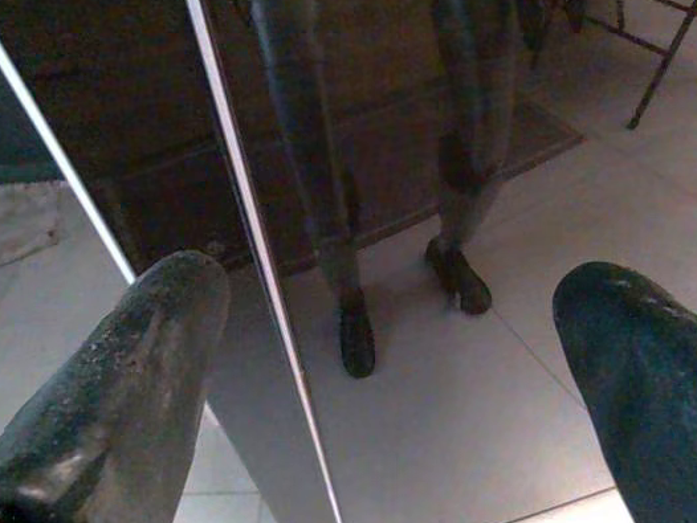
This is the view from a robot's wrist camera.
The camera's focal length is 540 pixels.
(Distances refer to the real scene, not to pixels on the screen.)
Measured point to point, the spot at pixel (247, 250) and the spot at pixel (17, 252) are 41.7 inches apart.
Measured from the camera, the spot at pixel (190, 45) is 6.1 inches away.
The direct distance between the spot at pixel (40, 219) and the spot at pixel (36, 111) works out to 43.4 inches.
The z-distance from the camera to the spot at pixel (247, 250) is 8.9 inches.
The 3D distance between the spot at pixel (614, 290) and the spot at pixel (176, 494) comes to 2.9 inches.
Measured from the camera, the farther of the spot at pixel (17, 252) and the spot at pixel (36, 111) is the spot at pixel (17, 252).
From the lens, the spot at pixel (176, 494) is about 3.1 inches away.
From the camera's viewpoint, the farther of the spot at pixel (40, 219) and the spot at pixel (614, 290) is the spot at pixel (40, 219).
